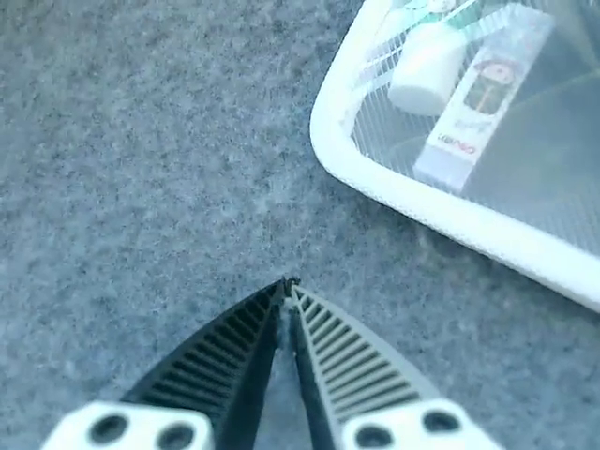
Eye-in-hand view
**Question:** Measure how much further back the point at x=528, y=190 is relative to the point at x=153, y=397.
**Answer:** 4.8 cm

**Question:** The point at x=153, y=397 from the point at x=22, y=345, distance?
**Answer:** 11.3 cm

**Question:** Along the viewing direction, how far away is the point at x=441, y=110?
**Answer:** 14.2 cm

**Question:** What's the camera's distance to the point at x=22, y=345?
**Answer:** 16.4 cm

**Question:** how far is it the point at x=60, y=286 to the point at x=513, y=223
**Answer:** 16.4 cm

